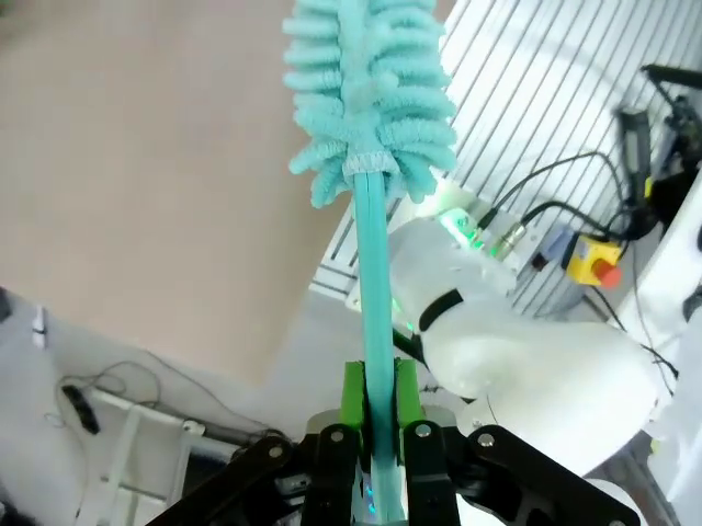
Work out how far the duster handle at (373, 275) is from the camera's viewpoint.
Roughly 4.8 inches from the viewpoint.
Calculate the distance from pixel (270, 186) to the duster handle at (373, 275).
roughly 10.9 inches
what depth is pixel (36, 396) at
Roughly 62.9 inches from the viewpoint.
